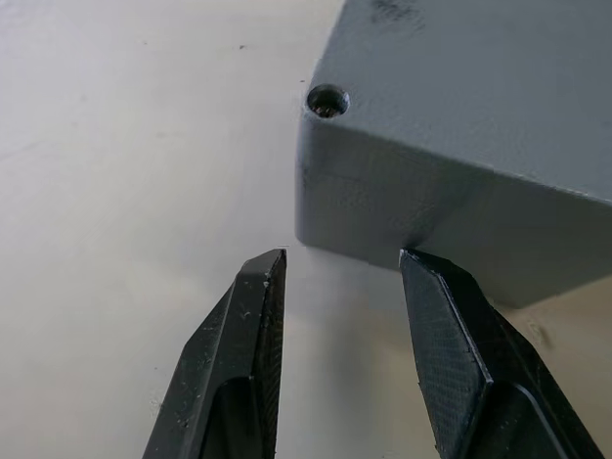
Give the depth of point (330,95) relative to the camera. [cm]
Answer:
about 7 centimetres
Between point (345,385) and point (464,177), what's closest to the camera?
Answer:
point (464,177)
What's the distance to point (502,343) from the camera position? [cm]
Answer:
about 6 centimetres
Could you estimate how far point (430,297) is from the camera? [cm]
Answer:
about 8 centimetres
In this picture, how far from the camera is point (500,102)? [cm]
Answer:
about 7 centimetres
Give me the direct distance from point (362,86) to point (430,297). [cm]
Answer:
about 4 centimetres
